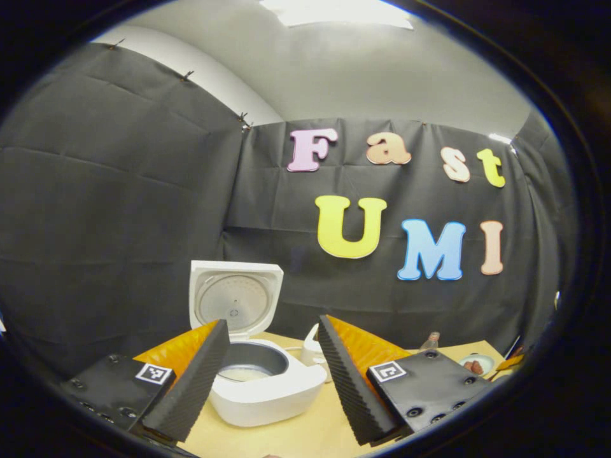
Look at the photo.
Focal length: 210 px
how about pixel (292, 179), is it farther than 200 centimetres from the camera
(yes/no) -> No
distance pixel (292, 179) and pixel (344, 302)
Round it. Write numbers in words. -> Seventy-nine centimetres
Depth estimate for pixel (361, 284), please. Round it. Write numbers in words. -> Ninety-two centimetres
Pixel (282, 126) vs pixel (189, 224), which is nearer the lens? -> Pixel (189, 224)
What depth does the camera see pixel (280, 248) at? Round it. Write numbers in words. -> One hundred three centimetres
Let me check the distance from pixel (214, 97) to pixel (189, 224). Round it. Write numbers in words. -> One hundred centimetres
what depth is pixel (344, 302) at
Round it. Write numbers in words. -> Ninety-one centimetres
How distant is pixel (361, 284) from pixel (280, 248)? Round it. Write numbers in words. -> Forty-five centimetres
